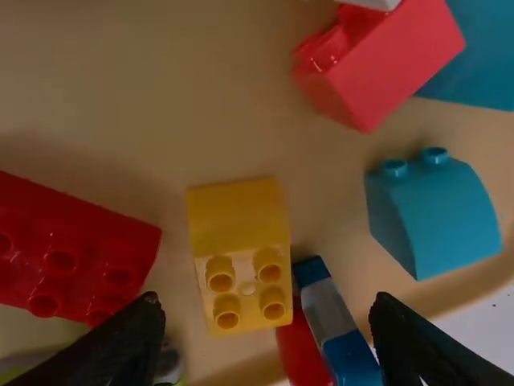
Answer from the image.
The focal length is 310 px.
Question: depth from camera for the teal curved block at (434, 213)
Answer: 0.104 metres

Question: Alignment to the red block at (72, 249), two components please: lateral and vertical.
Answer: left: 0.057 metres, then up: 0.018 metres

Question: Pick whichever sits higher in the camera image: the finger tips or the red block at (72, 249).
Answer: the red block at (72, 249)

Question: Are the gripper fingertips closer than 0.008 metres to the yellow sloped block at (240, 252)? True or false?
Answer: false

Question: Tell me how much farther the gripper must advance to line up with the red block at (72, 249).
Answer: 0.005 metres

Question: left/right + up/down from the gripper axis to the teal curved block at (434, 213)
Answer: right: 0.056 metres, then up: 0.022 metres

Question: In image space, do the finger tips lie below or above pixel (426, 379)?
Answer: above

